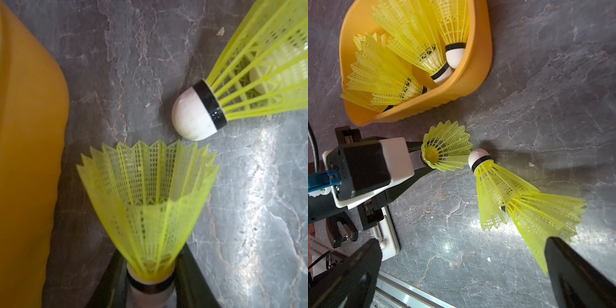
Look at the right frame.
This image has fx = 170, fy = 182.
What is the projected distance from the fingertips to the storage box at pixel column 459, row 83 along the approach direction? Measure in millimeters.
Around 116 mm to go.
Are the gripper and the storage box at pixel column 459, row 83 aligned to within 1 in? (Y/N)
N
